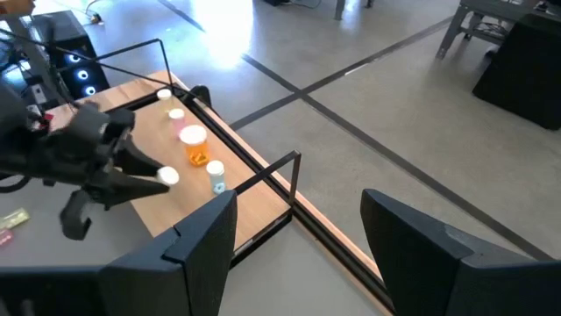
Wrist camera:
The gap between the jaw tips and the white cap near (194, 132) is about 16.8 inches.
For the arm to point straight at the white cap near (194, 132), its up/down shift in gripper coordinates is 3.1 inches down.
